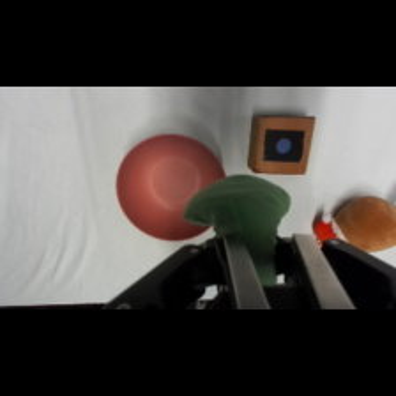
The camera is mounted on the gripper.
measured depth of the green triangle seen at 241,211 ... 133 millimeters
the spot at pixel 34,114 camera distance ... 354 millimeters
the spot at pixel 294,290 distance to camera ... 84 millimeters
